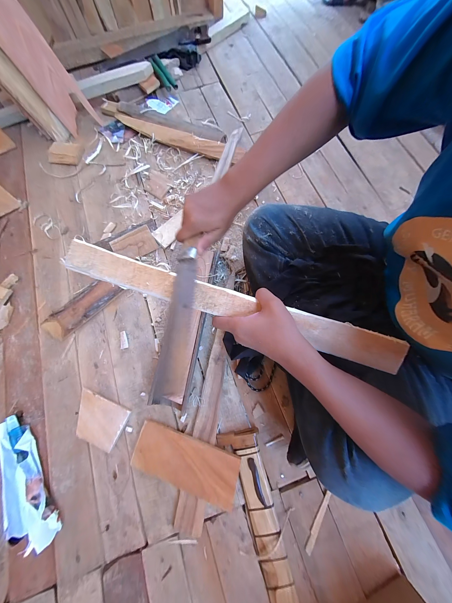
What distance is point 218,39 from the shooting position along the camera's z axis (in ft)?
2.913

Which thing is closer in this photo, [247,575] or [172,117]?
[247,575]

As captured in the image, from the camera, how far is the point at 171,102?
31.94 inches

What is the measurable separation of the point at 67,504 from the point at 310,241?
2.541 ft

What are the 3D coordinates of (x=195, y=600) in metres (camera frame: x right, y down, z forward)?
(-0.059, 0.591, 0.381)

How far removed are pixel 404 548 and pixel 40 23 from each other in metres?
2.053

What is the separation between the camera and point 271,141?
0.276m

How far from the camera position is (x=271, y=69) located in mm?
841

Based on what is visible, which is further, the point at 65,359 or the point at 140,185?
the point at 140,185

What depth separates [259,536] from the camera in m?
0.401

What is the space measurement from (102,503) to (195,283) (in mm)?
532

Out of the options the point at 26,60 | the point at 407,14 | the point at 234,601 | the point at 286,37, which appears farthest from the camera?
the point at 286,37

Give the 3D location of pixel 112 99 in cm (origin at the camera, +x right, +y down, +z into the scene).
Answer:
(-47.0, -83.5, 82.4)

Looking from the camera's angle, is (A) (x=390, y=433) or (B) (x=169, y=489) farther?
(B) (x=169, y=489)

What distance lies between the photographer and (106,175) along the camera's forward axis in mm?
715

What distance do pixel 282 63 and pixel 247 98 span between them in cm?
26.8

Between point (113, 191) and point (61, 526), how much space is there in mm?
903

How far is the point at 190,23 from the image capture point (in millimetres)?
876

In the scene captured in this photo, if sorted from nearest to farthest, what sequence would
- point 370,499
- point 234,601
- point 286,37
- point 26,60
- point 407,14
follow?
point 407,14
point 370,499
point 234,601
point 26,60
point 286,37

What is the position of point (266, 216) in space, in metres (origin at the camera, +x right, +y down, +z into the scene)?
(0.085, -0.178, 0.416)

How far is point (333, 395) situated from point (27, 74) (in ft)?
3.994

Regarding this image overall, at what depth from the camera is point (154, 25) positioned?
0.913 meters

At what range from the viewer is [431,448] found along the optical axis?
0.210 metres
